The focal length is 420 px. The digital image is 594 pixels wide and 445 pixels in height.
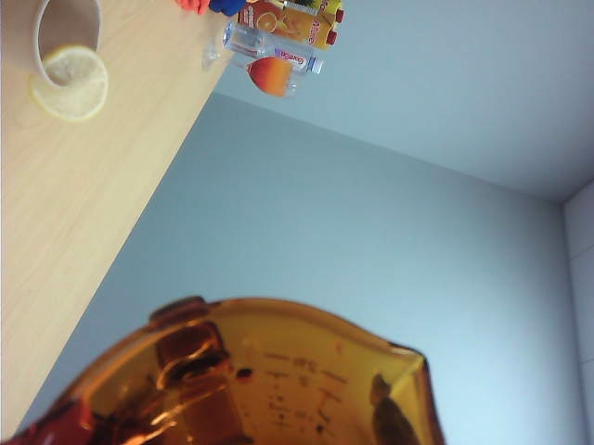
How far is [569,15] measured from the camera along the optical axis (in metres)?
1.809

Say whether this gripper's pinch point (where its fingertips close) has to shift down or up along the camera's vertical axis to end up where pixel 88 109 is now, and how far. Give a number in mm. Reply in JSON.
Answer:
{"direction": "up", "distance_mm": 123}

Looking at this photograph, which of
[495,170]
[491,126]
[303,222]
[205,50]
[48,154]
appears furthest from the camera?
[495,170]

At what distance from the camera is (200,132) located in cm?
228.6

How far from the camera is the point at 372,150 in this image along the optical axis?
249.5 centimetres

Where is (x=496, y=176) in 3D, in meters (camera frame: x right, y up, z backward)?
(1.157, 0.266, -2.531)

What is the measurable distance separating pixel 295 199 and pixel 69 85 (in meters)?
1.856

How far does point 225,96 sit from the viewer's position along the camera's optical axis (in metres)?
2.483

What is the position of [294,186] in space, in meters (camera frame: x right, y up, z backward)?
(-0.040, 0.180, -2.210)

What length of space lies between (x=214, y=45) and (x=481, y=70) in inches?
63.70

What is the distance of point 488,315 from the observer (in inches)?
79.87

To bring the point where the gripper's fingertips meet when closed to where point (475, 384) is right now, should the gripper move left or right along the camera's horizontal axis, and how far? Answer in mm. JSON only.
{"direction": "right", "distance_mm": 751}

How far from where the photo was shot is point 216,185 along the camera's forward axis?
2.095 meters

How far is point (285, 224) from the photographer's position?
2.051 m

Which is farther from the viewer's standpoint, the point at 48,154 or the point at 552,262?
the point at 552,262

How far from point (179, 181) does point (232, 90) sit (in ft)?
2.384

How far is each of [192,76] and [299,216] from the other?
1.306 m

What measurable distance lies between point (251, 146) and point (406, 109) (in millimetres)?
873

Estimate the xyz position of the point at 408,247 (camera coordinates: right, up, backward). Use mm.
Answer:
(540, -132, -2140)

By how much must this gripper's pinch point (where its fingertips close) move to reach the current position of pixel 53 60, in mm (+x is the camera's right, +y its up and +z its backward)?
(-160, 146, -191)

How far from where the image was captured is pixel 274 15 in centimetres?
100.5

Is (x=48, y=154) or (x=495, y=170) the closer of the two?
(x=48, y=154)

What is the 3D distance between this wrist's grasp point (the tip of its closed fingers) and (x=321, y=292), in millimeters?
1811

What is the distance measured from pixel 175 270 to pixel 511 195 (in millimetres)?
1961

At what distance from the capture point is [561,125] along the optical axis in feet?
7.223

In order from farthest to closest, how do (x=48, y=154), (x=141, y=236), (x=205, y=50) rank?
1. (x=141, y=236)
2. (x=205, y=50)
3. (x=48, y=154)

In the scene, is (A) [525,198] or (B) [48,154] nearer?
(B) [48,154]
